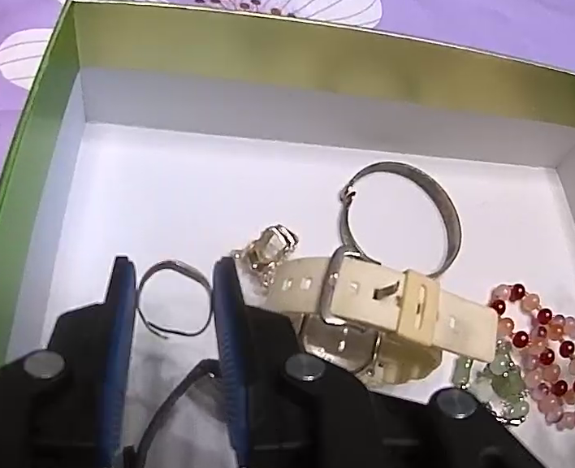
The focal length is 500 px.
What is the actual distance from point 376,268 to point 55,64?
12.2 cm

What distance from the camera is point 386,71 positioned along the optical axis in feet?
0.64

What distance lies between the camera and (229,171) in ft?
0.72

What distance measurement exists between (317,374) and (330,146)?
0.545 ft

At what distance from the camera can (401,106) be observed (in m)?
0.22

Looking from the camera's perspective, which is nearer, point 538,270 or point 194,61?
point 194,61

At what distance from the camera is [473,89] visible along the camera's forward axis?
0.21 metres

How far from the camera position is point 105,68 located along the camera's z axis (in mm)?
182

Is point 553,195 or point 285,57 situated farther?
point 553,195

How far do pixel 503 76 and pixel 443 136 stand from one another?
0.145 ft

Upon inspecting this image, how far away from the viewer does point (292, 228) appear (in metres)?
0.21

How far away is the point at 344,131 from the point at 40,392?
7.26 inches

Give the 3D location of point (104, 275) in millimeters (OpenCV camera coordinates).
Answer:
(-70, 18, 184)

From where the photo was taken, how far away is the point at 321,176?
9.03 inches

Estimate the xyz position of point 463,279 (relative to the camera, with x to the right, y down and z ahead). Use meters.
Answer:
(0.083, 0.024, 0.224)

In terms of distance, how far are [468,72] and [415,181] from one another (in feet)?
0.20

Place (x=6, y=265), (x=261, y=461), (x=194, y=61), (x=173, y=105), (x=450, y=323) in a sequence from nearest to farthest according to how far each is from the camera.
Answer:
1. (x=261, y=461)
2. (x=6, y=265)
3. (x=450, y=323)
4. (x=194, y=61)
5. (x=173, y=105)

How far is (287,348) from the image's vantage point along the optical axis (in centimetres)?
9.3

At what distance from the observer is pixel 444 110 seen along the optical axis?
0.22 meters

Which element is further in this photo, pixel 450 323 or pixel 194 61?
pixel 194 61

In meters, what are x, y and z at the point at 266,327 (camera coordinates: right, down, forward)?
(-0.004, 0.019, 0.098)

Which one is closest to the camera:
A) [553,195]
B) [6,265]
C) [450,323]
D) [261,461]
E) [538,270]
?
[261,461]

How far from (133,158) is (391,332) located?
0.13 metres
